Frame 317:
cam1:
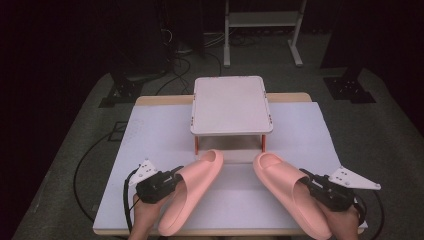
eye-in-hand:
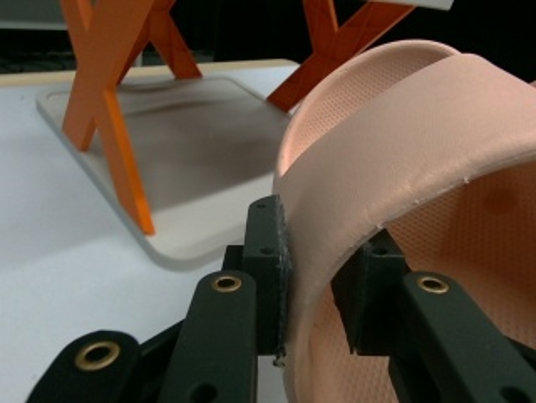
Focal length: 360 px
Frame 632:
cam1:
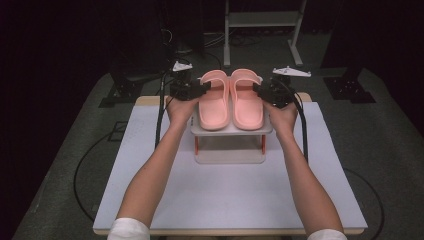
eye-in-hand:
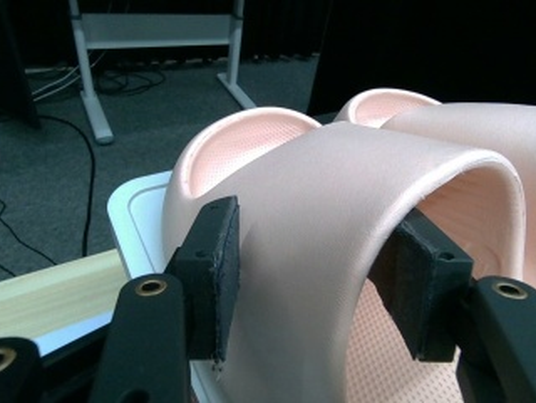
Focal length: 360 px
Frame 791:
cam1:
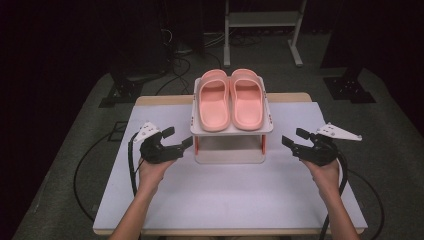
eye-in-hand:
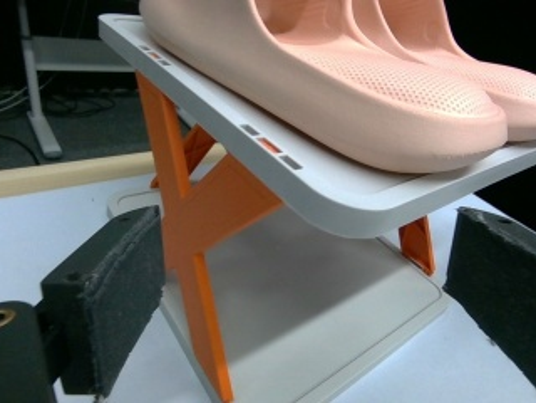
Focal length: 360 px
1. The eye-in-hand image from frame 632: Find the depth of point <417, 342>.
Around 0.075 m.
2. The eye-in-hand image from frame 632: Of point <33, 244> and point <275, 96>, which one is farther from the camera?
That would be point <275, 96>.
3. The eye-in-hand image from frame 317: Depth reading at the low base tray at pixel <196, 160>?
It's 0.318 m away.
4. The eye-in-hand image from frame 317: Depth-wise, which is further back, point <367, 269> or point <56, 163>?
Probably point <56, 163>.
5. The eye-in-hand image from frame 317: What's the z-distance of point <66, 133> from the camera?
0.295 m from the camera.
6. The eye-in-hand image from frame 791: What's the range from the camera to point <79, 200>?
Around 0.353 m.
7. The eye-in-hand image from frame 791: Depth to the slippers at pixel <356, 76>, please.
The camera is 0.144 m from the slippers at pixel <356, 76>.
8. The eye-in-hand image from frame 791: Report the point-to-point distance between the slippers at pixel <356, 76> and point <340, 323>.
They're about 0.205 m apart.
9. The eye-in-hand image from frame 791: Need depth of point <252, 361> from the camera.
About 0.244 m.
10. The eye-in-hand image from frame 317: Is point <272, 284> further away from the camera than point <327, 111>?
no
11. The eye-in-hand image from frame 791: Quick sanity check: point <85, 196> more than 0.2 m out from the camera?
yes
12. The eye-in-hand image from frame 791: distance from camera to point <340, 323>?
0.286 m from the camera.
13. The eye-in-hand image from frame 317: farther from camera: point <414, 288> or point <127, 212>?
Point <127, 212>, by depth.
